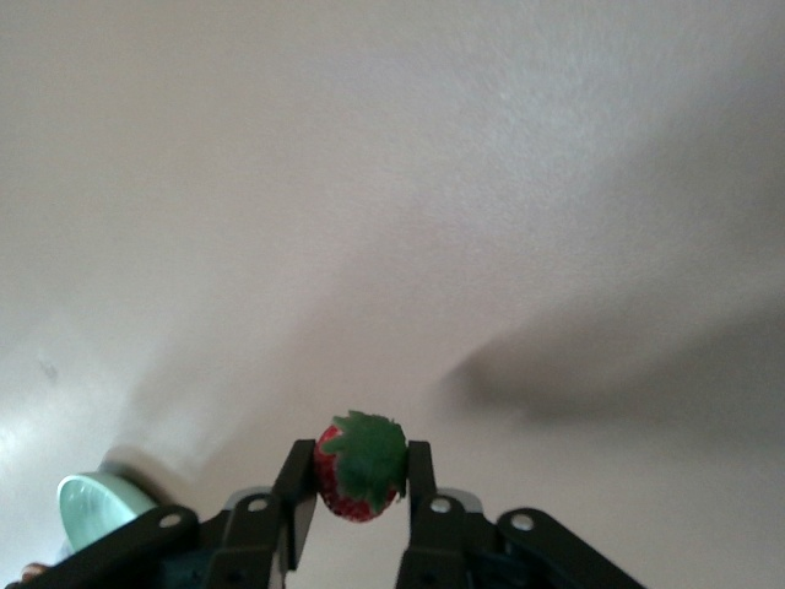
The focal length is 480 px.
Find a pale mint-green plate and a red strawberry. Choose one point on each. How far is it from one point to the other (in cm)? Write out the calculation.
Pale mint-green plate: at (111, 496), depth ≈ 37.6 cm
Red strawberry: at (361, 450), depth ≈ 13.8 cm
Offset in the image plane ≈ 24.6 cm
Depth offset = 37.6 − 13.8 = 23.8 cm
Straight-line distance = √(offset in the image plane² + depth offset²) = √(24.6² + 23.8²) = 34.2 cm
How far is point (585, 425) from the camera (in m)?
0.18
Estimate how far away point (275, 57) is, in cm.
20.1
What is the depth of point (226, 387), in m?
0.29
